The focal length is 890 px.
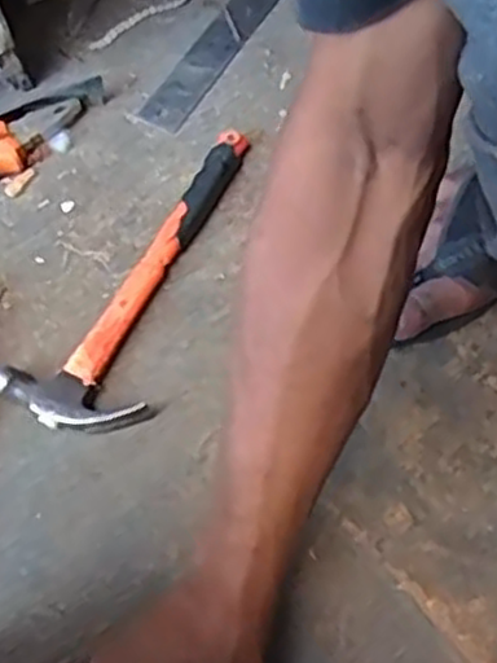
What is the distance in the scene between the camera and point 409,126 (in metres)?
0.375

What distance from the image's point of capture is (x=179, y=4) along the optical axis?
30.21 inches

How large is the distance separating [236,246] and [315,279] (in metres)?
0.246

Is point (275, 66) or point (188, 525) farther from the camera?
point (275, 66)

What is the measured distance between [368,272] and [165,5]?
45.4 cm

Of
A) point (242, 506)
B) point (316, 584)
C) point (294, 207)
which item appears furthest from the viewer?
point (316, 584)

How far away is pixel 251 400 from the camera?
17.29 inches

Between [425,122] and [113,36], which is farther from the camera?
[113,36]

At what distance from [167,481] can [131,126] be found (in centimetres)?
29.4

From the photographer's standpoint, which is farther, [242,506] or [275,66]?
[275,66]

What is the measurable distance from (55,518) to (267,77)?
0.389 meters

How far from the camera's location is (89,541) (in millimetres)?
560

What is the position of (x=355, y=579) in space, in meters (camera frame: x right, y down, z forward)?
(0.064, 0.147, 0.542)

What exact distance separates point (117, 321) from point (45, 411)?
7.7 centimetres

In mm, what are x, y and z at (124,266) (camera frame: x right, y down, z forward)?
(-90, -48, 653)

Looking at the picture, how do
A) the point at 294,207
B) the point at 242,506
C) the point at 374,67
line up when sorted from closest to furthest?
the point at 374,67 < the point at 294,207 < the point at 242,506

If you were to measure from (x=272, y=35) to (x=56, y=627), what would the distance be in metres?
0.490

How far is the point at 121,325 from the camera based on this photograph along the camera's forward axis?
611 mm

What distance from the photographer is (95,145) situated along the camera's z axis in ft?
2.297

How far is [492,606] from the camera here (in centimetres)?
53.1

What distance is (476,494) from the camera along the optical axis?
1.835 feet

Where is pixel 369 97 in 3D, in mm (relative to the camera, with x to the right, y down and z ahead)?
(51, -99, 370)

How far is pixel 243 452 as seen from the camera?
1.461 ft
